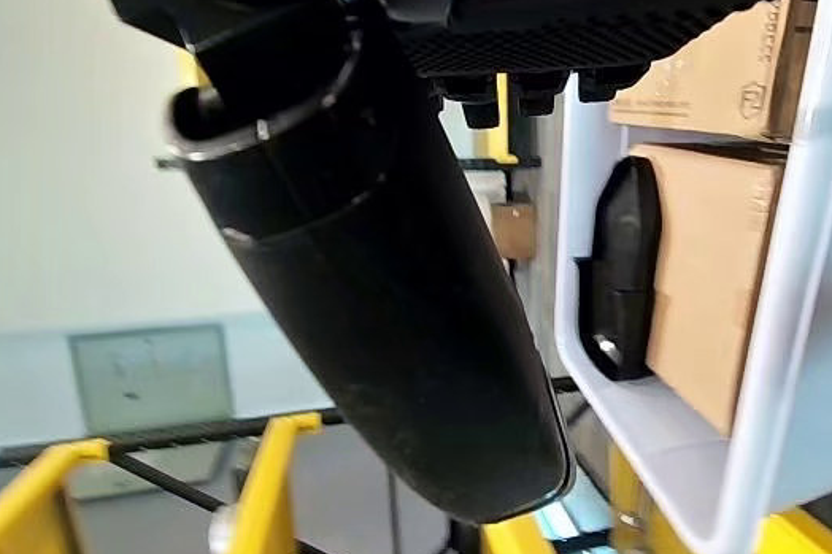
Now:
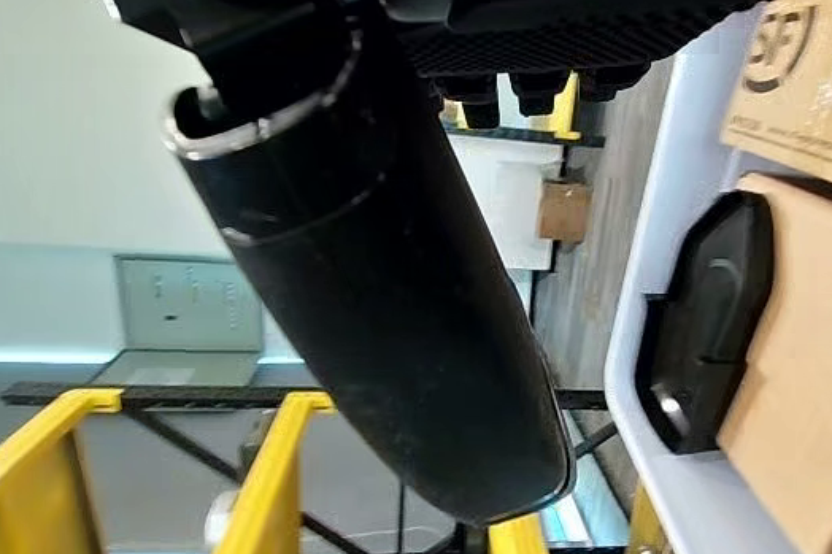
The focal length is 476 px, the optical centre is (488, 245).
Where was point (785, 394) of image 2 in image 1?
[684, 305]
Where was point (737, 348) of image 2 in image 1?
[644, 278]
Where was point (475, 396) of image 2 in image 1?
on the gripper
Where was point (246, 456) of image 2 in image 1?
[239, 479]
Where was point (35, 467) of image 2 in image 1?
[29, 521]
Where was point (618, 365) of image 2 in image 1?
[564, 321]
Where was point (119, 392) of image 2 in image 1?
[105, 442]
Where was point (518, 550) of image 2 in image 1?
hidden
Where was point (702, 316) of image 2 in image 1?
[618, 262]
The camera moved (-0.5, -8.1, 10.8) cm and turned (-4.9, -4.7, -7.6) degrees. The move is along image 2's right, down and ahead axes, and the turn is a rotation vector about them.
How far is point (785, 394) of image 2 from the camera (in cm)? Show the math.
Same point in image 1: (684, 305)
Lens distortion: small
With the camera's turn undone = (684, 305) rotated by (4.9, 4.7, 7.6) degrees = (722, 294)
Shift in y = 294 - 394 = -100 px
Pixels from centre = 294 - 245 = 49 px
Depth = (focal length * move down - pixels from centre * move ahead) / shift = (476 * (-8.1) - 49 * 10.8) / (-100) = (-3855.6 - 529.2) / (-100) = -4384.8 / (-100) = 43.8 cm
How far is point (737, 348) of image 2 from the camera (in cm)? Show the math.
Same point in image 1: (644, 278)
Lens distortion: small
With the camera's turn undone = (644, 278) rotated by (4.9, 4.7, 7.6) degrees = (684, 261)
Shift in y = 261 - 348 = -87 px
Pixels from centre = 261 - 245 = 16 px
Depth = (focal length * move down - pixels from centre * move ahead) / shift = (476 * (-8.1) - 16 * 10.8) / (-87) = (-3855.6 - 172.8) / (-87) = -4028.4 / (-87) = 46.3 cm
